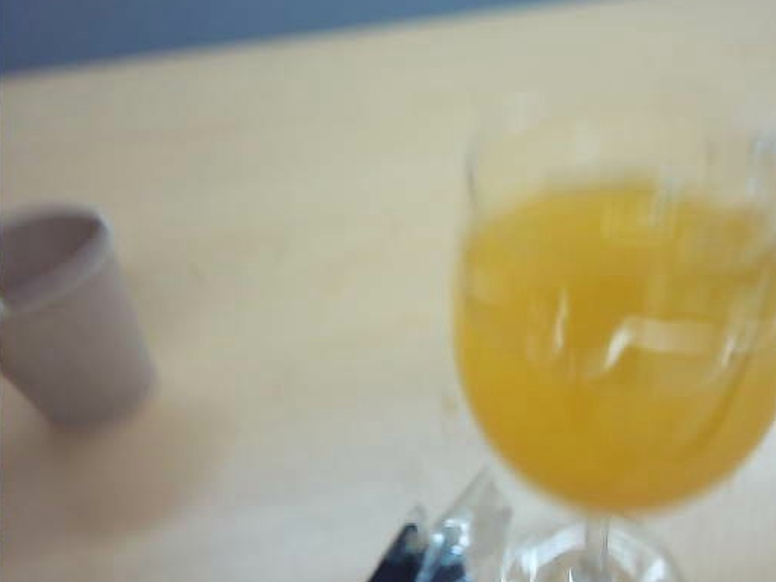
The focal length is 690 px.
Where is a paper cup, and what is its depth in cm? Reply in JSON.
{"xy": [70, 315], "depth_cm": 29.4}
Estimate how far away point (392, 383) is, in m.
0.344
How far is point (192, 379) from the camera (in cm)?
35.4
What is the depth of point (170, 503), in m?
0.298
